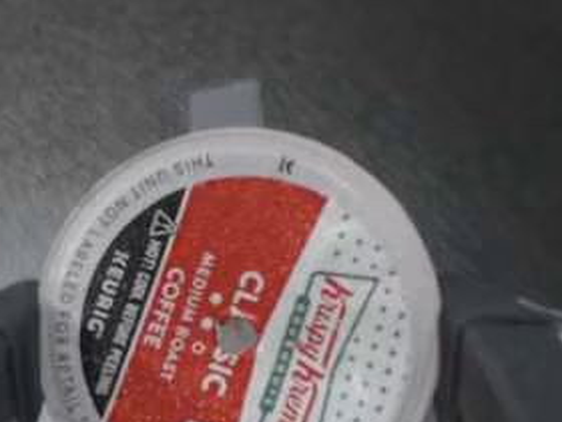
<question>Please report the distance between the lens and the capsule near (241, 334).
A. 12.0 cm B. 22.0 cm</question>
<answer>A</answer>
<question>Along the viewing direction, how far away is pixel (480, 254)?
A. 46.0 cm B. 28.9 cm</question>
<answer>B</answer>
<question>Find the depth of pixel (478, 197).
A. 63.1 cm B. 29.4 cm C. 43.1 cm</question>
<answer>B</answer>
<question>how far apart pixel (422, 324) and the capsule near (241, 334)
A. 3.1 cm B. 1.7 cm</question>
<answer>B</answer>
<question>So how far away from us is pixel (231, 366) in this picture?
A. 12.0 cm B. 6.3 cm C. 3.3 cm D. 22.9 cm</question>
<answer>A</answer>
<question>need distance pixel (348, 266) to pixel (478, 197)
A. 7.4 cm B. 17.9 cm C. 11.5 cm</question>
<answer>B</answer>
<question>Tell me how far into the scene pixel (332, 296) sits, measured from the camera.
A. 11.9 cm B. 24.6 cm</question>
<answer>A</answer>
